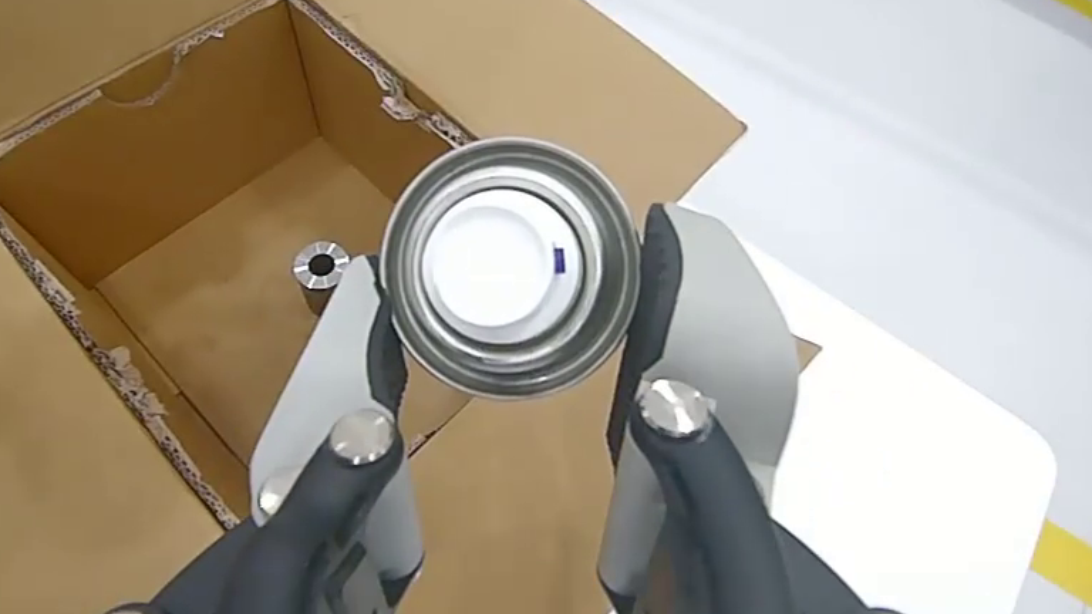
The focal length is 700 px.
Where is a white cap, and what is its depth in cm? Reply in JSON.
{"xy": [498, 265], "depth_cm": 11.0}
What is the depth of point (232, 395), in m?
0.474
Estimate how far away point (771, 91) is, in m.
1.559
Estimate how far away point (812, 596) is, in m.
0.076
